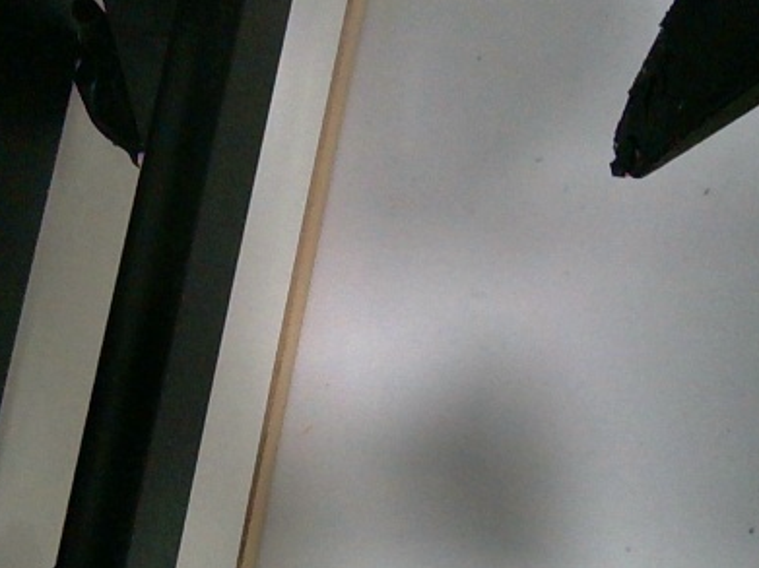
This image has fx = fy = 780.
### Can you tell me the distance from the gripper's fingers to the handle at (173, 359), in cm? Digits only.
4.9

